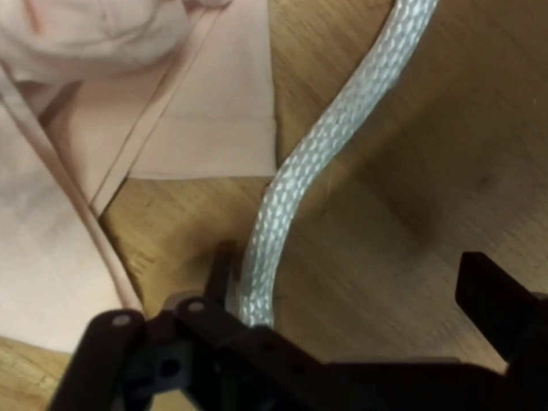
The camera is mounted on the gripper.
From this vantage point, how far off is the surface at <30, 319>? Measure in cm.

15.6 centimetres

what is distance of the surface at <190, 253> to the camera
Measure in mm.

168 millimetres

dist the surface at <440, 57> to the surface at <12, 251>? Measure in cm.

16.4 centimetres

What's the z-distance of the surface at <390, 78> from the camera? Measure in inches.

5.7 inches

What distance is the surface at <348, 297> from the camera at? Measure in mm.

177 millimetres

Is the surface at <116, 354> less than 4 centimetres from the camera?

no

